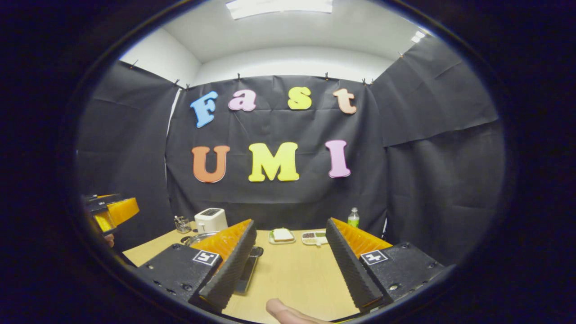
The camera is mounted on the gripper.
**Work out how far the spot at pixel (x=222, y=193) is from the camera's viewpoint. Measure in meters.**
approx. 0.958m

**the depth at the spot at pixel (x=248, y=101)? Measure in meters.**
approx. 1.100m

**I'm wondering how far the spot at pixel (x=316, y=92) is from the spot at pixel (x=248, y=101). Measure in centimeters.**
approx. 61.0cm

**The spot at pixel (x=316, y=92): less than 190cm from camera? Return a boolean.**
true

